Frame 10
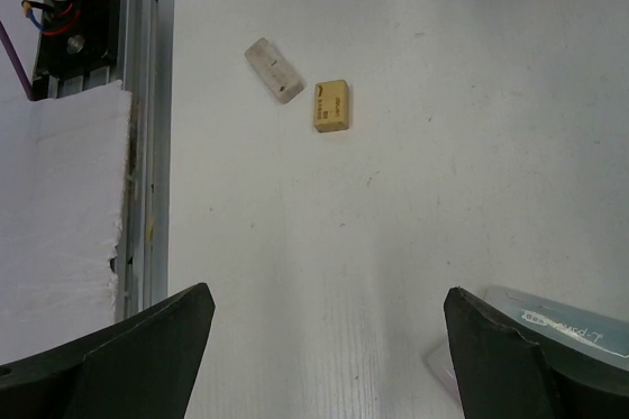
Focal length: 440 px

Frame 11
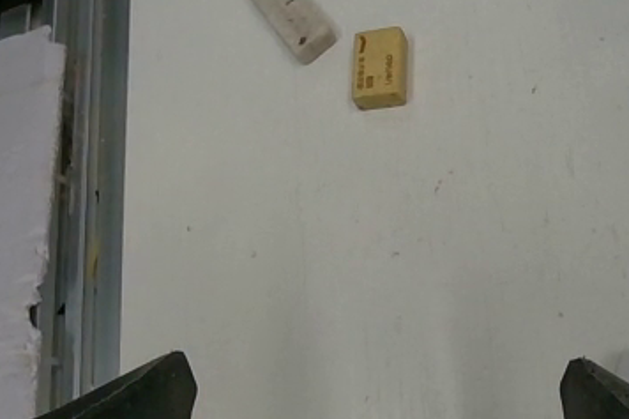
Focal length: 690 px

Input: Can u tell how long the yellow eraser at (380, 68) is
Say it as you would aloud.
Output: Four centimetres
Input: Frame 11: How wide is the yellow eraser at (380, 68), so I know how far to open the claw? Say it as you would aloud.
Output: Two centimetres
